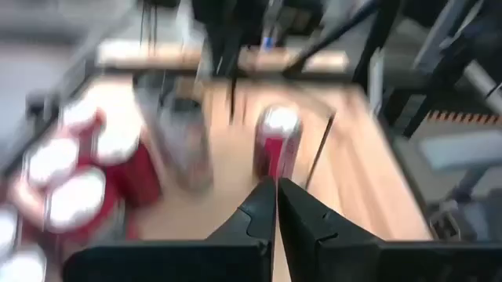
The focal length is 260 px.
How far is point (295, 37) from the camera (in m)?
0.280
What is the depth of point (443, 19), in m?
1.884
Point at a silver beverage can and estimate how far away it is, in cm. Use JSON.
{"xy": [183, 130], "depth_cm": 29.3}
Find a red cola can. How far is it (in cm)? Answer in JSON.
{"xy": [279, 128], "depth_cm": 32.8}
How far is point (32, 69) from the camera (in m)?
2.138
